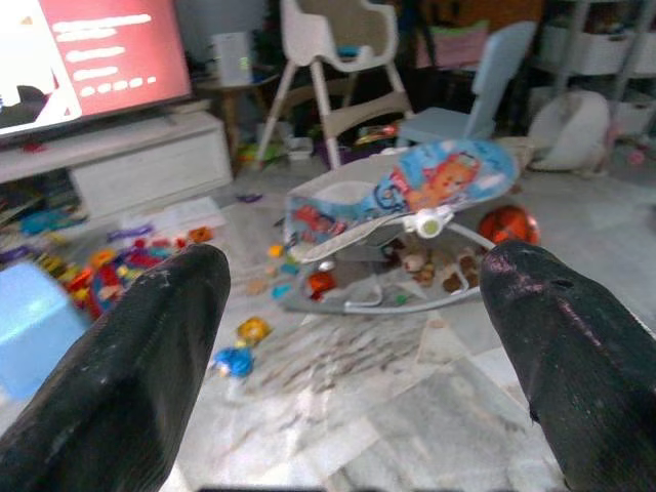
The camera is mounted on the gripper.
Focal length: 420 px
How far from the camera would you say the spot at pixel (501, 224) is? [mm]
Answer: 1276 millimeters
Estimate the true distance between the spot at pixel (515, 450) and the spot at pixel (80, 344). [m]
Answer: 1.008 meters
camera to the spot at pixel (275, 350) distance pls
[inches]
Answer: 43.0 inches
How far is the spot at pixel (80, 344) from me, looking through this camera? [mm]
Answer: 63 millimeters
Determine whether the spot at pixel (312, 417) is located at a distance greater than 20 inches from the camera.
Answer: Yes
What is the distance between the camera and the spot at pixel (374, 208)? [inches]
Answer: 51.6 inches
